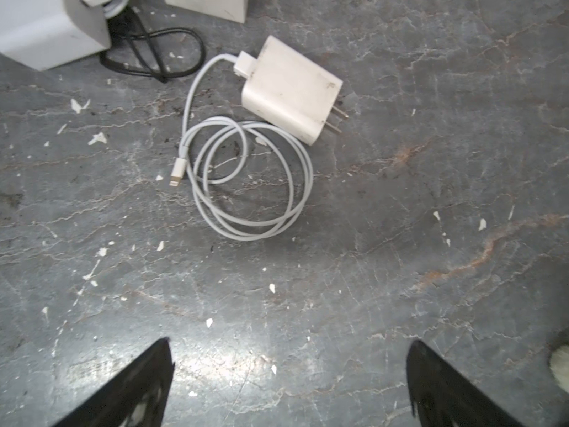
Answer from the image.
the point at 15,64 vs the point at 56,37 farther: The point at 15,64
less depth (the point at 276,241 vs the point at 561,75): The point at 276,241
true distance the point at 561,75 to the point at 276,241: 31.9 cm
